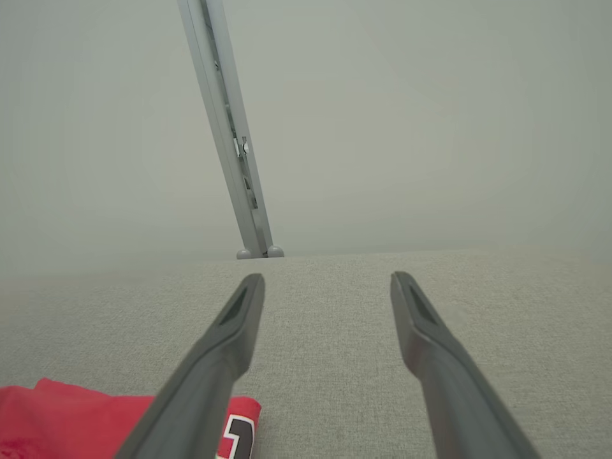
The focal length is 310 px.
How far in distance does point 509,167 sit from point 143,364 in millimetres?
682

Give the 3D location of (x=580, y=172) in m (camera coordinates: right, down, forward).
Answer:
(0.531, -0.112, 0.580)

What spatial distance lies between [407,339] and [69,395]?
0.281 metres

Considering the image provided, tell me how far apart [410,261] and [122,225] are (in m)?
0.722

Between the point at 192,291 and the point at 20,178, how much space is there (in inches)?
28.04

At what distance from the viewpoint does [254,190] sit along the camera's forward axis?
73.1 cm

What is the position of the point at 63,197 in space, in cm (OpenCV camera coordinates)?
(-59.9, -7.7, 80.4)

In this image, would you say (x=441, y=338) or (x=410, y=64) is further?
(x=410, y=64)

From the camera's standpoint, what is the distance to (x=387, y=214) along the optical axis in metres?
0.693

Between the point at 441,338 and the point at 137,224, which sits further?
the point at 137,224

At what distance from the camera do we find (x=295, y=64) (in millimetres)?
606

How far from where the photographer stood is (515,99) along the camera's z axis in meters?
0.556

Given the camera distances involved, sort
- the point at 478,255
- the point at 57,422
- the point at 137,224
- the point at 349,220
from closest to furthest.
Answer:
1. the point at 57,422
2. the point at 478,255
3. the point at 349,220
4. the point at 137,224

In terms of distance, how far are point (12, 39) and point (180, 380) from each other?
36.13 inches

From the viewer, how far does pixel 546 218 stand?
2.060 feet

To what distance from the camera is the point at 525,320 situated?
11.34 inches

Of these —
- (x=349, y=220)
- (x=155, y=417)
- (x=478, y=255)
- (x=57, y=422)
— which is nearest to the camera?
(x=155, y=417)

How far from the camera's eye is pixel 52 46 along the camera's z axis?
2.150 ft

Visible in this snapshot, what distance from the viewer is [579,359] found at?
0.240 metres

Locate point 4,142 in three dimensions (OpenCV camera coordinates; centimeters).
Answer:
(-70.7, -20.4, 76.3)

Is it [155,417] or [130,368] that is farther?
[130,368]

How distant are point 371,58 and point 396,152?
172 mm

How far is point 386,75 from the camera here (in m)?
0.583
